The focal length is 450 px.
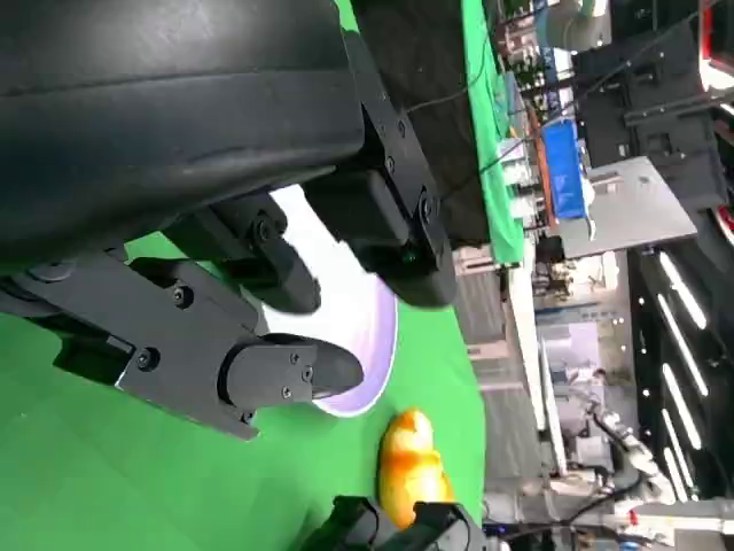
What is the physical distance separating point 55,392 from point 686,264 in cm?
511.1

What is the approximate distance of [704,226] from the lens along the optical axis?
12.895ft

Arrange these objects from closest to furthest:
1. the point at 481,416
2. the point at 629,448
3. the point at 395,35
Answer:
the point at 481,416
the point at 395,35
the point at 629,448

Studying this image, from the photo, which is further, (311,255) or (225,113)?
(311,255)

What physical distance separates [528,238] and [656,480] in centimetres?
172.9

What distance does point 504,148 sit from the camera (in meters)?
1.053

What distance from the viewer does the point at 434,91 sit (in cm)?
96.1

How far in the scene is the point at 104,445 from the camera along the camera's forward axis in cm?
16.2

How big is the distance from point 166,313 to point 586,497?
3087 millimetres

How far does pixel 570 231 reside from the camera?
1.419 meters

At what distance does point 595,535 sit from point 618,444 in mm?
680

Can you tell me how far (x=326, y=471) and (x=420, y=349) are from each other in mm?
248

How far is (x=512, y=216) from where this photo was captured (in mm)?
1122

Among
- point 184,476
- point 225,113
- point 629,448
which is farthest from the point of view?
point 629,448

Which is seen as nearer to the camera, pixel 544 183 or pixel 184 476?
pixel 184 476

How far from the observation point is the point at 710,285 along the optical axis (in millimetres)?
4061

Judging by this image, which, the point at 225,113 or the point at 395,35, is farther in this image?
the point at 395,35

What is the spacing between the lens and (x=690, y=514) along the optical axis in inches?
88.93

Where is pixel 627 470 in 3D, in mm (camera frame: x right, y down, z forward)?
(1335, 1015, 2343)

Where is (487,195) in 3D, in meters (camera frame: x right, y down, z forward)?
(0.269, -0.192, 1.060)

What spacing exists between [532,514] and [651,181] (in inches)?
80.65

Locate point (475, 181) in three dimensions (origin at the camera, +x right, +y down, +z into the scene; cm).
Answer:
(23.8, -22.3, 105.4)

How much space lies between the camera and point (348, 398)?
0.968 ft
